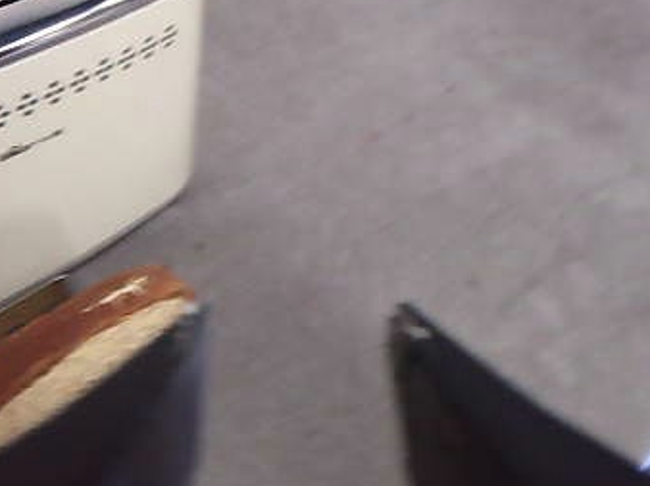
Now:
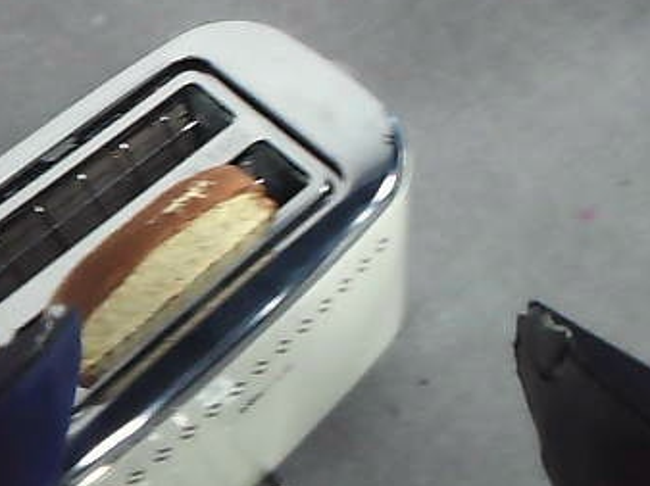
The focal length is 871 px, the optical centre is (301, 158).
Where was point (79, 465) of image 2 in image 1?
out of view
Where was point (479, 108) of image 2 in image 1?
[287, 47]
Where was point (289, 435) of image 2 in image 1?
[47, 247]
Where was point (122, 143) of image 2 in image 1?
out of view
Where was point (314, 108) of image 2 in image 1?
out of view
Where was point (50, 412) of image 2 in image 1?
on the gripper
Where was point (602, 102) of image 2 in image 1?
[399, 58]
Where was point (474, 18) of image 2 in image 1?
out of view
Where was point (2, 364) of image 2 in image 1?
on the gripper
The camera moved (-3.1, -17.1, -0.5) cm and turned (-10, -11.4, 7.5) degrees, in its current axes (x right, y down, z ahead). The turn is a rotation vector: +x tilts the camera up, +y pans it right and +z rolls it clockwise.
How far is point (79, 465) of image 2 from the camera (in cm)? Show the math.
Same point in image 1: out of view, so can't triangulate
Depth by eye ≈ 33.5 cm
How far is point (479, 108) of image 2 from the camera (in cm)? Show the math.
Same point in image 1: (287, 47)
Lens distortion: small
Corrected for the turn = (287, 47) rotated by (10, 11.4, -7.5) degrees = (439, -125)
Shift in y = -125 - 108 = -233 px
Pixels from centre = -125 - 158 = -283 px
Depth = (focal length × move down - pixels from centre × move ahead) / shift = (871 × (-17.1) - (-283) × (-0.5)) / (-233) = (-14894.1 - 141.5) / (-233) = -15035.6 / (-233) = 64.5 cm
